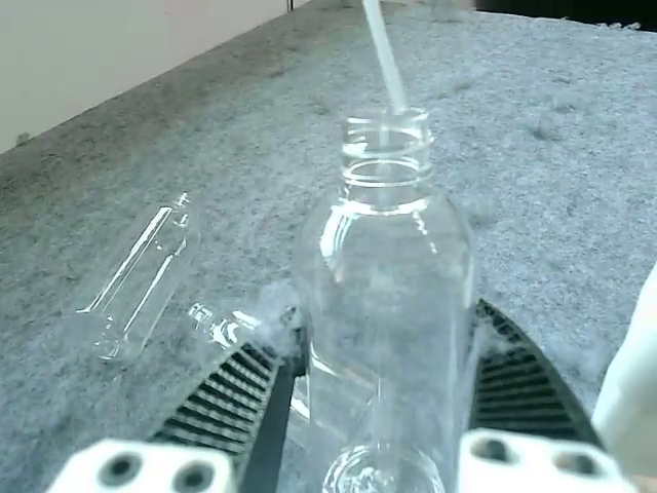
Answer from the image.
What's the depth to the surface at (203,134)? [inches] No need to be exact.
approximately 16 in
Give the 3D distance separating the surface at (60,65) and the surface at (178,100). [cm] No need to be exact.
approximately 11 cm
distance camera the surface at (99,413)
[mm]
approximately 223 mm
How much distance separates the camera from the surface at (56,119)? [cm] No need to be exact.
approximately 45 cm
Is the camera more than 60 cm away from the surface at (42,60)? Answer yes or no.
no
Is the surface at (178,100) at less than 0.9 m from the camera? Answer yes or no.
yes
